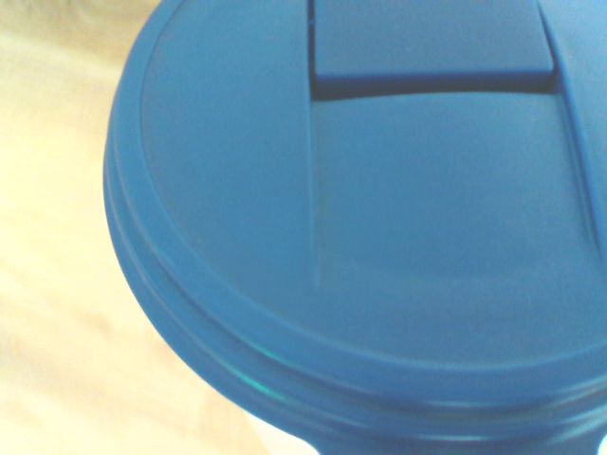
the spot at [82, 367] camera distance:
32.9 centimeters.
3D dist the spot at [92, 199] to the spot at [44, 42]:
10.6 centimeters.
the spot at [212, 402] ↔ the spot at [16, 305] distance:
12.5 centimeters.
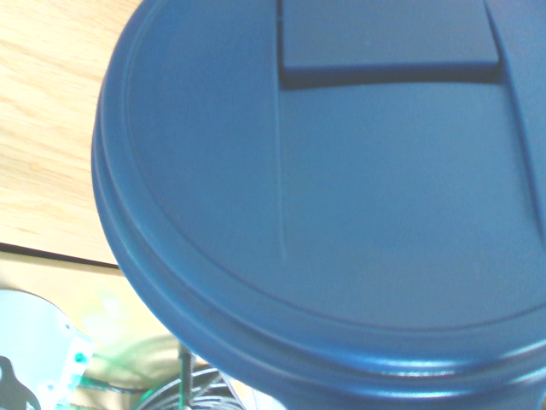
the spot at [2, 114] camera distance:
32.2 centimeters.
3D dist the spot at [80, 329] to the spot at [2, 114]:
19.2 centimeters.
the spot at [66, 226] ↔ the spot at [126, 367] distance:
15.9 centimeters.
